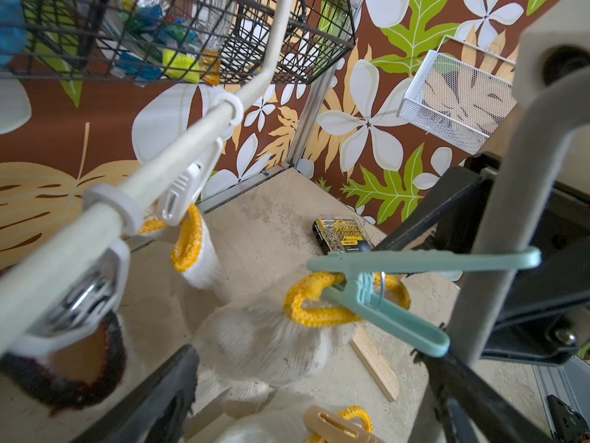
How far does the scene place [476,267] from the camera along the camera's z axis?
0.069 metres

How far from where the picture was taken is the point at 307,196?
629mm

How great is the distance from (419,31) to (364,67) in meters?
0.128

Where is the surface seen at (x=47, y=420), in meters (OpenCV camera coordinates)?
(-0.214, 0.162, 0.238)

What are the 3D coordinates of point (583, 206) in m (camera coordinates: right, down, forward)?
(0.136, -0.007, 0.105)

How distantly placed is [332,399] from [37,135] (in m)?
0.411

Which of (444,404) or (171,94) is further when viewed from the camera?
(171,94)

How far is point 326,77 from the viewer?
0.615 meters

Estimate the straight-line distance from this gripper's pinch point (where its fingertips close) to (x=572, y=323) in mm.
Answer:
112

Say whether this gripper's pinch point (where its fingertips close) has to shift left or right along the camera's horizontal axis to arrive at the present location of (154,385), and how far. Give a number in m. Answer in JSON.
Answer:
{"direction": "left", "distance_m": 0.049}

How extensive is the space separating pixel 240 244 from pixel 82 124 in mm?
252

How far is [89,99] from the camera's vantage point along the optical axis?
25.9cm

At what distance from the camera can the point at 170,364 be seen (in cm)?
8.5

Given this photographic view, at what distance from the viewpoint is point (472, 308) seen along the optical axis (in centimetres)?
7.4

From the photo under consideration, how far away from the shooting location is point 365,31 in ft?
1.791

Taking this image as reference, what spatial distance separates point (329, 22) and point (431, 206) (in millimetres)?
549

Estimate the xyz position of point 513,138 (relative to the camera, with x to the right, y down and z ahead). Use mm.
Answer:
(57, -20, 59)

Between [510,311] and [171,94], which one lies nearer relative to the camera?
[510,311]

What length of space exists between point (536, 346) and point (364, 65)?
0.620m

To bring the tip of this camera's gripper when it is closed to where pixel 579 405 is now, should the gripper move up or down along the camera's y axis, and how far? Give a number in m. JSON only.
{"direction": "down", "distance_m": 0.303}

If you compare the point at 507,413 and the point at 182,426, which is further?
the point at 182,426

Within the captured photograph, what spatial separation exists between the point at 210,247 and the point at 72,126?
0.711 ft

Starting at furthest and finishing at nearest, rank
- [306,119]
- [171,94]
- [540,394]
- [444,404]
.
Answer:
1. [306,119]
2. [540,394]
3. [171,94]
4. [444,404]

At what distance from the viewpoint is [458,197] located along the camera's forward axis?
129mm

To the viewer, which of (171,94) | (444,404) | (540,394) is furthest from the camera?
(540,394)

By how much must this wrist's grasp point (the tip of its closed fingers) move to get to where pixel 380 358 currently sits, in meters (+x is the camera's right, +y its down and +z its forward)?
(0.128, 0.153, 0.287)

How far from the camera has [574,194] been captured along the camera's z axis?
0.112 meters
